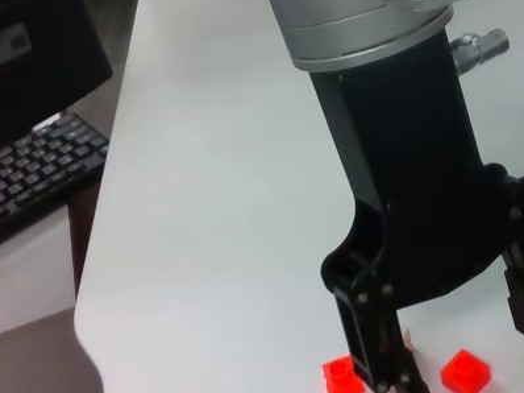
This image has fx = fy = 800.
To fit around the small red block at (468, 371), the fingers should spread 19 mm.
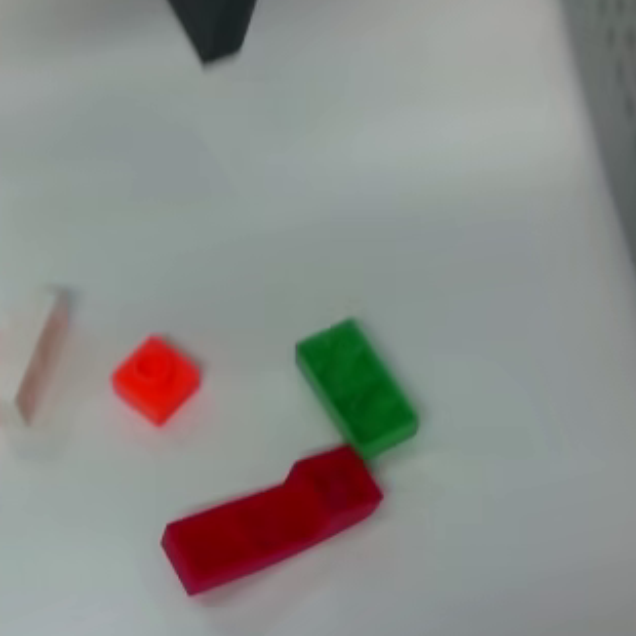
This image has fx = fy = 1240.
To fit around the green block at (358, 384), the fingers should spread 17 mm.
